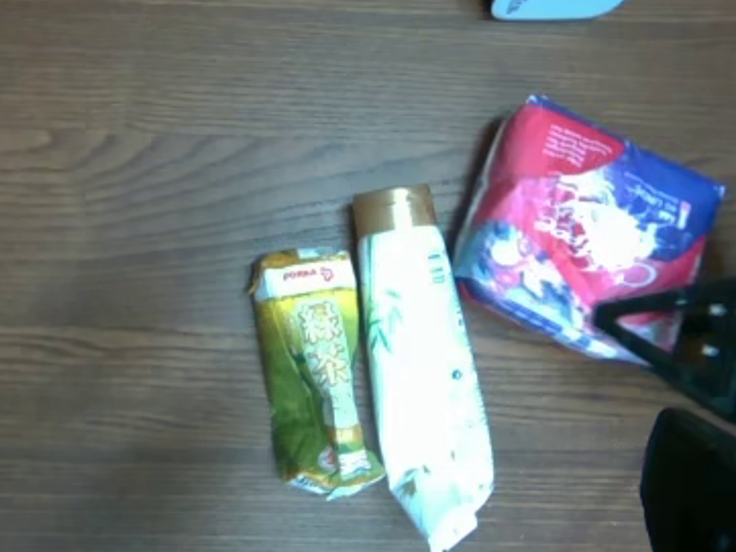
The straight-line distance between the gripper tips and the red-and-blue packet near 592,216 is 0.330 metres.
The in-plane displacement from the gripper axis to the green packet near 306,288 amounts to 0.013 metres right and 0.130 metres down.
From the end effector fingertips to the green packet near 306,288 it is 0.277 metres.
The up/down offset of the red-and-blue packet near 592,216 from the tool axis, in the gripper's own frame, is 0.095 metres down.
